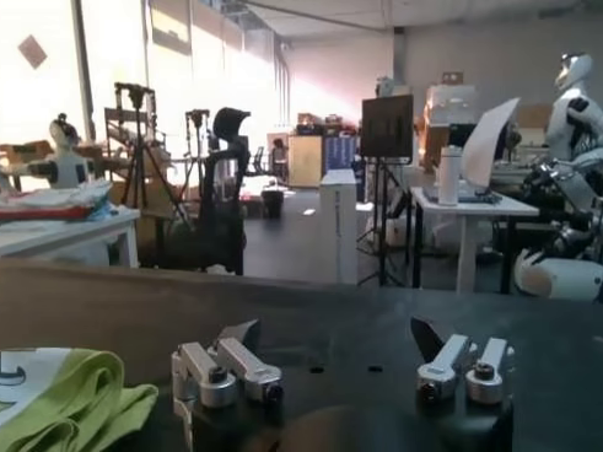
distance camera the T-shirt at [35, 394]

approximately 32 cm

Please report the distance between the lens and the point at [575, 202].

approximately 235 cm

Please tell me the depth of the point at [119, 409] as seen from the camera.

approximately 33 cm

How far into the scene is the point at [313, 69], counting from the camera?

approximately 742 cm

